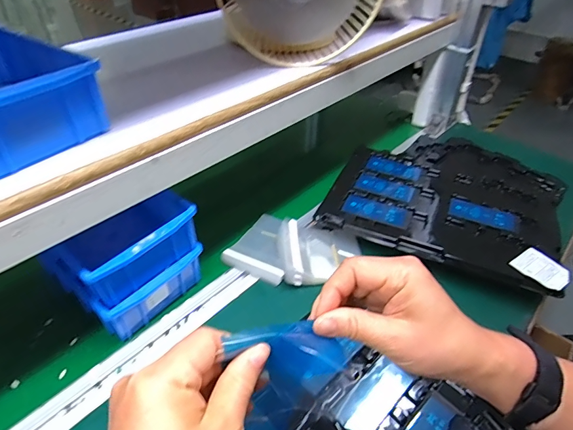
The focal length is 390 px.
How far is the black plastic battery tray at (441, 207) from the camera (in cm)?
65.1
